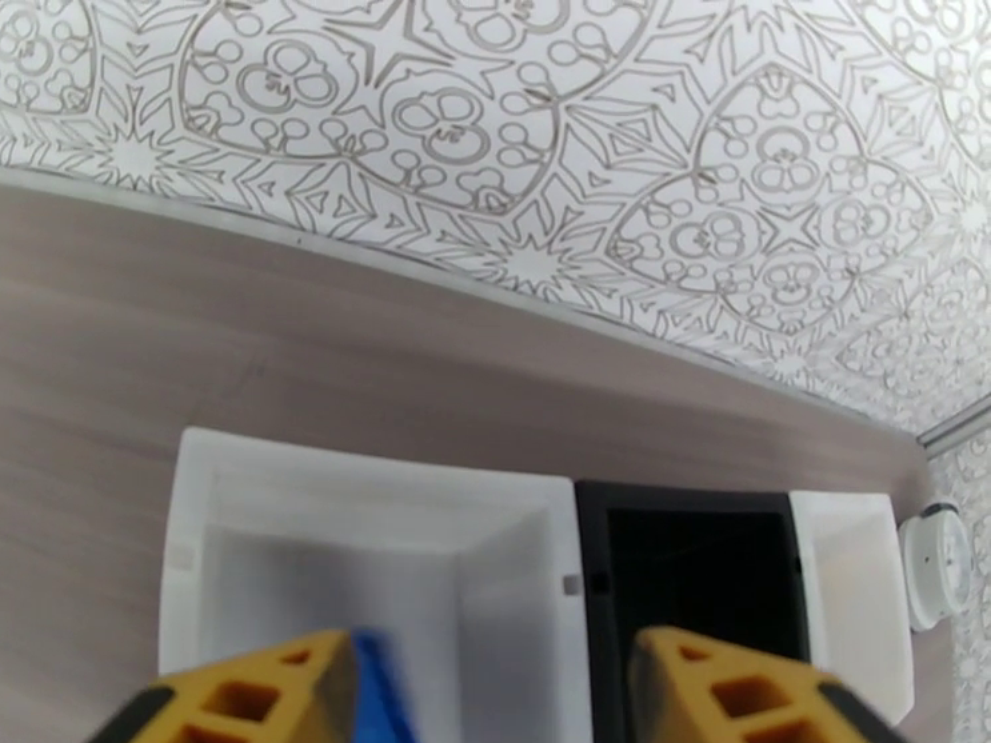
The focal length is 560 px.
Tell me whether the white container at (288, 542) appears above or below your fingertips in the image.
above

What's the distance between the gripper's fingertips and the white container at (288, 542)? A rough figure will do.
13 cm

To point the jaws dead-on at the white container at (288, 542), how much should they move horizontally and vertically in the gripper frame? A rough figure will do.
left 8 cm, down 6 cm

